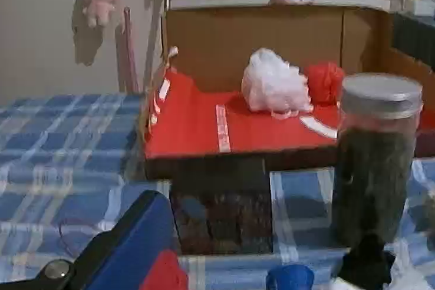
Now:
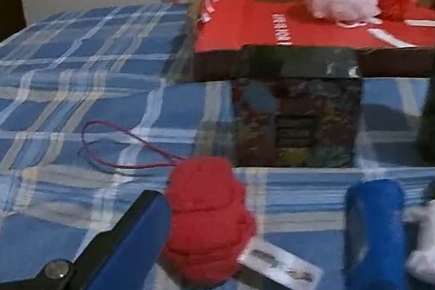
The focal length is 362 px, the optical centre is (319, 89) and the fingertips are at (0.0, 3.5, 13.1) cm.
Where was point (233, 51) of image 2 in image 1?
[175, 158]
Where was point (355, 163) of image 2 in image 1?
[275, 249]
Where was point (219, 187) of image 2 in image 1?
[167, 274]
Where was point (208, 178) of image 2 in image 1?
[159, 268]
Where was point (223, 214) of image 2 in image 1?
out of view
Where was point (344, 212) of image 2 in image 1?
out of view
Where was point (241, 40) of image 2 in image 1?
[184, 142]
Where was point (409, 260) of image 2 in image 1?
out of view
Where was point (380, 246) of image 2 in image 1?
out of view
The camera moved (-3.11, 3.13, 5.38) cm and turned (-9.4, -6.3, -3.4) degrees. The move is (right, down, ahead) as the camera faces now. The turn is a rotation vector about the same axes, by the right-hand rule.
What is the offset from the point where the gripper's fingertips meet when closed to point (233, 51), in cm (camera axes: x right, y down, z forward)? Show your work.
In image 1: (175, 158)
Lens distortion: too large to triangulate
Depth by eye ≈ 26.8 cm
Right of the camera ≈ -6.5 cm
Down from the camera ≈ -2.9 cm
From the fingertips = (right, down, depth) − fingertips = (-6.5, -2.9, 26.8) − (0.0, 3.5, 13.1) = (-6.5, -6.4, 13.7) cm
Between the fingers? no
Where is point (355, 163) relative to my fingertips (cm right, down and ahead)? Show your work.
In image 1: (275, 249)
Lens distortion: too large to triangulate
Depth by eye ≈ 22.3 cm
Right of the camera = (x − centre x) × depth ÷ focal length = (355 − 319) × 22.3 ÷ 362 = 2.2 cm
Down from the camera = (y − centre y) × depth ÷ focal length = (163 − 89) × 22.3 ÷ 362 = 4.6 cm
From the fingertips = (right, down, depth) − fingertips = (2.2, 4.6, 22.3) − (0.0, 3.5, 13.1) = (2.2, 1.1, 9.2) cm
Between the fingers? no
